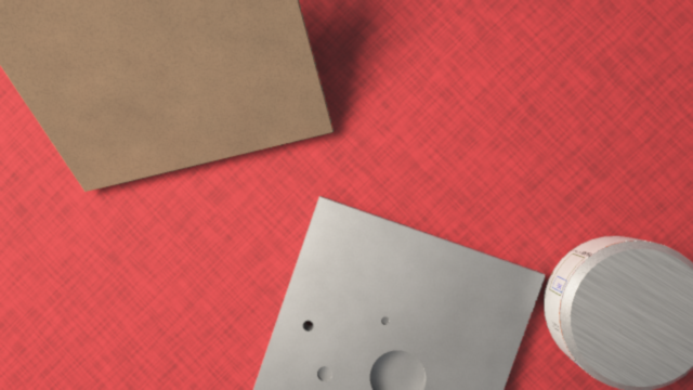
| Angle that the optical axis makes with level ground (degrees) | 87 |
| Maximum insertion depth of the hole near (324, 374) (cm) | 0.4 |
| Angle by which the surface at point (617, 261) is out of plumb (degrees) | 90 |
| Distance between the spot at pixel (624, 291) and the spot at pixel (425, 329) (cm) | 11.4 |
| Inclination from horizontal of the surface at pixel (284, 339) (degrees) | 0 |
